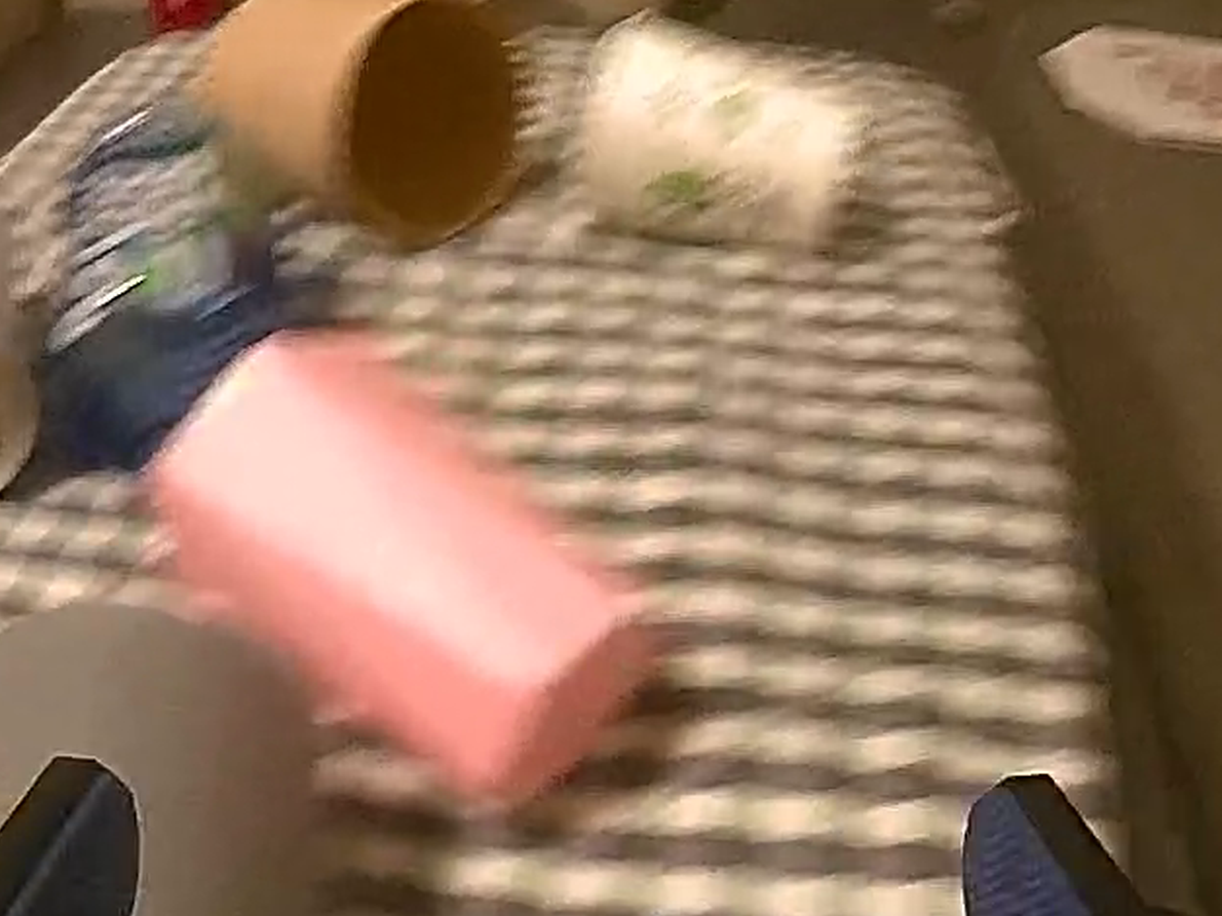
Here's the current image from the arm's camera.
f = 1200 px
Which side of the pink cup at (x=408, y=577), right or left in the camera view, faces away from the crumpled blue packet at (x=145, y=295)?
right
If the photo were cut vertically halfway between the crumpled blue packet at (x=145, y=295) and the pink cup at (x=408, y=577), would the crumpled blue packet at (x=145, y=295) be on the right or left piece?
left
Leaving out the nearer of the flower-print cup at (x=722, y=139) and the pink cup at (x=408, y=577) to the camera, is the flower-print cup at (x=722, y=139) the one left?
yes
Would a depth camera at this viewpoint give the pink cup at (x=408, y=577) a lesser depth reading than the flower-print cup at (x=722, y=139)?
yes
